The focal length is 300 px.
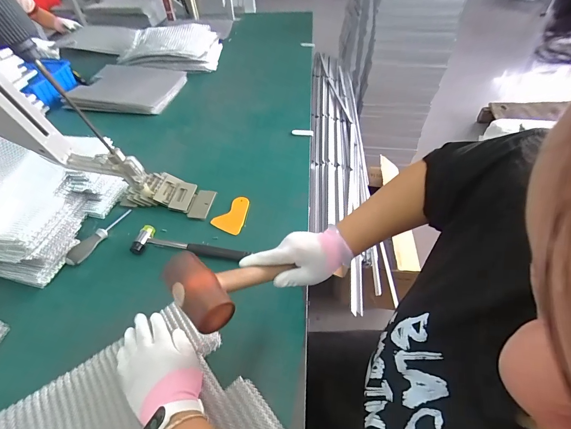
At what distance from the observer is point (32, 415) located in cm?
41.0

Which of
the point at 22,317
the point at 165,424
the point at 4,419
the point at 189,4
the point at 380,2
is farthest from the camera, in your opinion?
the point at 189,4

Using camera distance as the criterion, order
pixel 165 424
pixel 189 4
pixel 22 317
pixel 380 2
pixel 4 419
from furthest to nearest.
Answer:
pixel 189 4 → pixel 380 2 → pixel 22 317 → pixel 4 419 → pixel 165 424

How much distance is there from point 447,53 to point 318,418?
4.758 feet

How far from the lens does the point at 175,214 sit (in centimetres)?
66.8

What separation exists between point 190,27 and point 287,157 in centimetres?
85.3

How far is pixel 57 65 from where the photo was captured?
41.47 inches

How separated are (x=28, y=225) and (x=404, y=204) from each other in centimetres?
72.4

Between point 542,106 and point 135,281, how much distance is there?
8.031ft

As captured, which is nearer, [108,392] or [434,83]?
[108,392]

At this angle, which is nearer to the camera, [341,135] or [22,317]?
[22,317]

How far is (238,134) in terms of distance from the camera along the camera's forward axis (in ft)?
2.72

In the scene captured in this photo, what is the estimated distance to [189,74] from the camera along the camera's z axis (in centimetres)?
118.2

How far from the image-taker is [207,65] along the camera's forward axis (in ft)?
3.81

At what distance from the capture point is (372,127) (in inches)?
62.88

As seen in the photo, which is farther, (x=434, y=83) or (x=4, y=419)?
(x=434, y=83)

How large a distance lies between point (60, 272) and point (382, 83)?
1.41 m

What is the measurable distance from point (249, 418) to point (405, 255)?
663mm

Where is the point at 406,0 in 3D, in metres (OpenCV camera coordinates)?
(0.488, -0.864, 1.214)

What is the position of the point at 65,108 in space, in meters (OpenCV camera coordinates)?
(-0.707, -0.342, 0.966)

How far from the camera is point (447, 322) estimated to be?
0.858 ft

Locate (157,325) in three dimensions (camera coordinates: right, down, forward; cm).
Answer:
(-20.4, 17.6, 47.9)

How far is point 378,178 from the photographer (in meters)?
1.26
